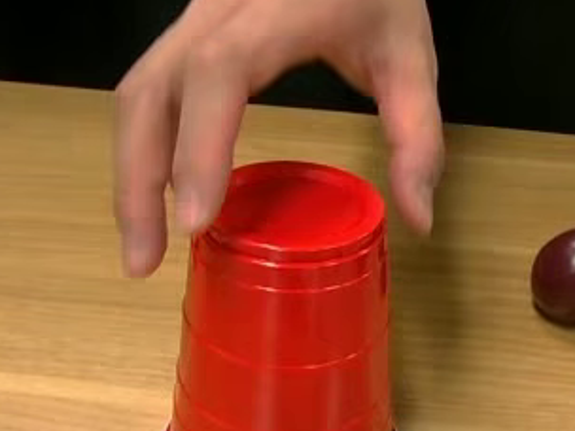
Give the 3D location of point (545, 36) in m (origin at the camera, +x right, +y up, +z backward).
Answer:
(0.216, 0.150, -0.615)

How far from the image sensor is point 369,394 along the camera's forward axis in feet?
0.820

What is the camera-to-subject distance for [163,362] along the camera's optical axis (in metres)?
0.340

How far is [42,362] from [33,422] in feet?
0.126

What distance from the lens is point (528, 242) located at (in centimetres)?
44.8

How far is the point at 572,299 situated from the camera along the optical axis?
358 millimetres

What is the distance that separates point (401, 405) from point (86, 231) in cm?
21.7

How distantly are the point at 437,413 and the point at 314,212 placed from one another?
130 mm

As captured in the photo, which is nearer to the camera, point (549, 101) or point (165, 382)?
point (165, 382)

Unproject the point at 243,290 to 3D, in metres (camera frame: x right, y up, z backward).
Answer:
(-0.013, -0.023, -0.224)

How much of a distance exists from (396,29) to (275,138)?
319 mm

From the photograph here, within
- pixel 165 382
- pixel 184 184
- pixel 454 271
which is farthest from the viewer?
pixel 454 271

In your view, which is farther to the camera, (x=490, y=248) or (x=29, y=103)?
(x=29, y=103)

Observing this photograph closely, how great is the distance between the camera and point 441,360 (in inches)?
13.72

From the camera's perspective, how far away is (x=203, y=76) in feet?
0.704

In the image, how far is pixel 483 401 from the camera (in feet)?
1.064

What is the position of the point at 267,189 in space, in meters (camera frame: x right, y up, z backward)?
(-0.007, 0.008, -0.253)

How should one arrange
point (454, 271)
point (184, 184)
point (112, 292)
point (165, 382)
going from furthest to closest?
point (454, 271) > point (112, 292) > point (165, 382) > point (184, 184)

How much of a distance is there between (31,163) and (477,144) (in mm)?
329

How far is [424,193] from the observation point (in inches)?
9.49

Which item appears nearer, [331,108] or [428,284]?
[428,284]

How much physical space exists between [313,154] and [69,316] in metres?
0.237

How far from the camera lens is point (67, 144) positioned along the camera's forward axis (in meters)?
0.540
